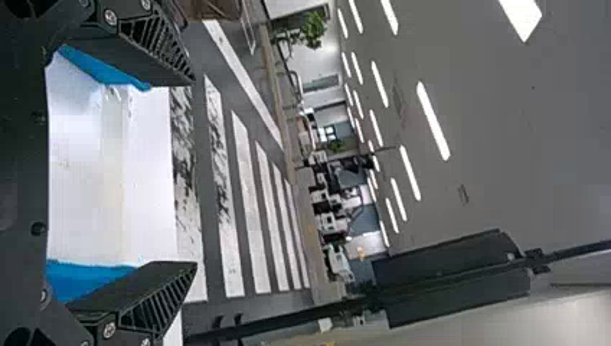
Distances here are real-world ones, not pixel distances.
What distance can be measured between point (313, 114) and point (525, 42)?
6.709 meters

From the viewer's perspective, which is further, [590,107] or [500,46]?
[500,46]

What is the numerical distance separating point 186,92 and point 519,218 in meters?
3.329

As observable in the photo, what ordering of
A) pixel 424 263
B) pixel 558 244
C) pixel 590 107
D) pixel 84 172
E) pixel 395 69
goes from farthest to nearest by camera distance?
1. pixel 395 69
2. pixel 558 244
3. pixel 590 107
4. pixel 424 263
5. pixel 84 172

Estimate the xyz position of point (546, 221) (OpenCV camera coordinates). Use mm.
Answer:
(1985, 418, 2604)

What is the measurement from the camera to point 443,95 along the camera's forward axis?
4.135m

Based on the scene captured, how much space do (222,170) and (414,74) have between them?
3537 millimetres

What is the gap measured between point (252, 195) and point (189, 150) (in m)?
1.494

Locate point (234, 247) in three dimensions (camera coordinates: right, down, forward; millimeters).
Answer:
(-716, 711, 2937)

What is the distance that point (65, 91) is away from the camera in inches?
18.21

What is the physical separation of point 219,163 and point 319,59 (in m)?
6.316

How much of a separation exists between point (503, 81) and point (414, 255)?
6.647 ft

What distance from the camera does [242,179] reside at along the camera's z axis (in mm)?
3695

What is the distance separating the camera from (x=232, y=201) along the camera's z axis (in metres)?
3.203

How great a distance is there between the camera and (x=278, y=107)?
7.580 m

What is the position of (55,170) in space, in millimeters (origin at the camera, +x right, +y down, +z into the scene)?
(-339, -1, 413)

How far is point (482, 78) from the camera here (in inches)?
121.42

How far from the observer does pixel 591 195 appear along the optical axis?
207.9cm

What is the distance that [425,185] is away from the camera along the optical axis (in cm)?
595.2

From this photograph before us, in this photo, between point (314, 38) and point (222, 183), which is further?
point (314, 38)

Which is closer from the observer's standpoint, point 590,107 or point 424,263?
point 424,263

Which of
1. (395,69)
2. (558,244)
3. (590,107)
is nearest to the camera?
(590,107)

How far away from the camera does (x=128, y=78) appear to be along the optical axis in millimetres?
510
